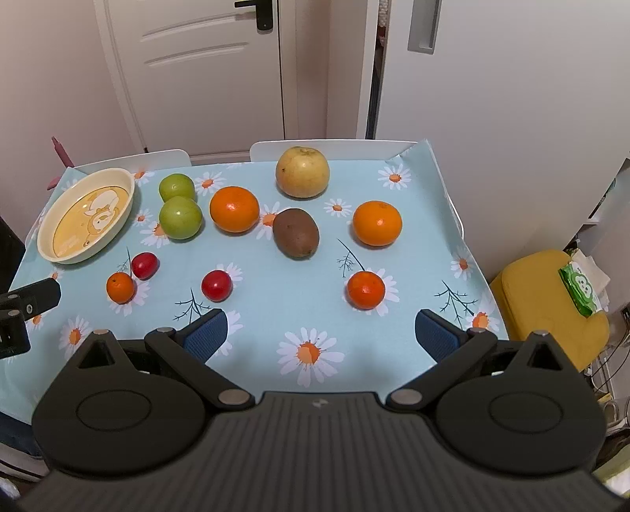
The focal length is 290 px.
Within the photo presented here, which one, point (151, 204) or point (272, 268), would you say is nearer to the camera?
point (272, 268)

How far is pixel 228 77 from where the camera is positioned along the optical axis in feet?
3.612

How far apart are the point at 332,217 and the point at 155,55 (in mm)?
1227

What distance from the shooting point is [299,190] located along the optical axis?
1.249 ft

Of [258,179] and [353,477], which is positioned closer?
[353,477]

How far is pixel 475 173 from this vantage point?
0.578 m

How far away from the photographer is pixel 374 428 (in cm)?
4.7

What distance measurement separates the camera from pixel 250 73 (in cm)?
109.7

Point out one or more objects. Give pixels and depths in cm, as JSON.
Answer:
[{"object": "yellow stool", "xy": [543, 299], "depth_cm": 65.2}]

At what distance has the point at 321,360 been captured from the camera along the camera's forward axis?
26.3 cm

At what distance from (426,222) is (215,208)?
271 mm

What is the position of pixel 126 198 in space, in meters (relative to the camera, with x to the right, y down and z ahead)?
(-0.308, -0.069, 0.397)

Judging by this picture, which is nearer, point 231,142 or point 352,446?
point 352,446

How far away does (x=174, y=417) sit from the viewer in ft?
0.150

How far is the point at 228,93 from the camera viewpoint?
116.4 cm

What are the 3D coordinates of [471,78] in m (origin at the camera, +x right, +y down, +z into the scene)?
(0.271, -0.289, 0.409)

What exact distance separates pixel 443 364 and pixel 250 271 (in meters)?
0.281

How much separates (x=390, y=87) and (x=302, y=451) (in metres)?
0.507
